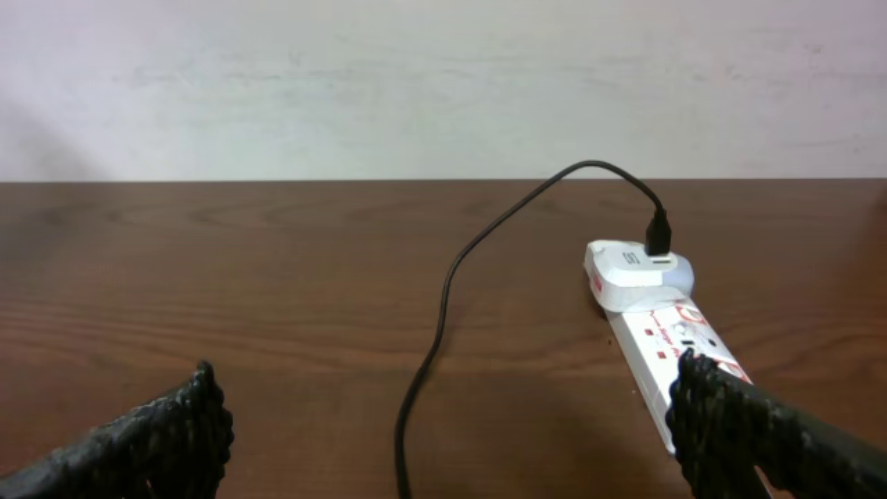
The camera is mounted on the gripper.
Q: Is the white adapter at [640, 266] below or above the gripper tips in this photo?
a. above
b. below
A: a. above
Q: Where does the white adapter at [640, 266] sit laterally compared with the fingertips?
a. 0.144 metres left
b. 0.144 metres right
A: b. 0.144 metres right
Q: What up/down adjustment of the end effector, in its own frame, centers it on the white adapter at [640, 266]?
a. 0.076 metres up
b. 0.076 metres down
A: b. 0.076 metres down
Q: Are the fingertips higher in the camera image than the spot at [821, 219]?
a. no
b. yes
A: a. no
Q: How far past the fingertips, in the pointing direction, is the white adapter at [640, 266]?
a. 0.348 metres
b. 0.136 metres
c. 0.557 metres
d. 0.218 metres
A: d. 0.218 metres
